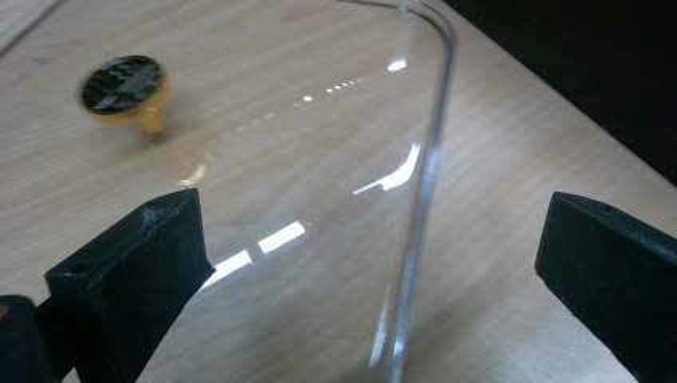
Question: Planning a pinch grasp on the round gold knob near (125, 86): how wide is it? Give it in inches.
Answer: 1.3 inches.

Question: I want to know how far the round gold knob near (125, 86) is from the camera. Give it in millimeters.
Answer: 133 millimeters.

